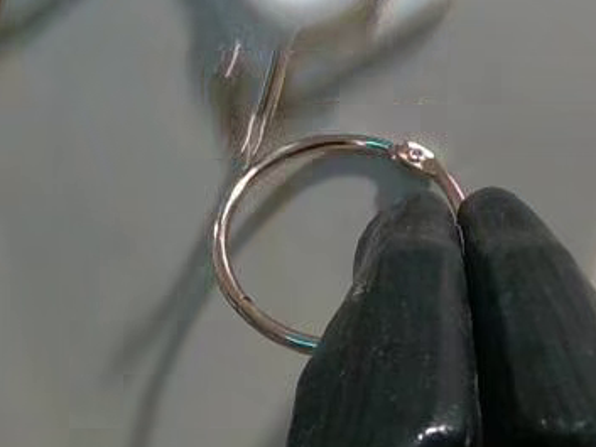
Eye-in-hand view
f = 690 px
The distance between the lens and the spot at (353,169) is 11.5 centimetres.
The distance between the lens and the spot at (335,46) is 11.5 centimetres.
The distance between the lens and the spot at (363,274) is 7.6 centimetres.
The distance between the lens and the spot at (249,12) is 12.0 centimetres.
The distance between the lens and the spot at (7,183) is 13.8 centimetres.
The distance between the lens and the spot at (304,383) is 6.7 centimetres.
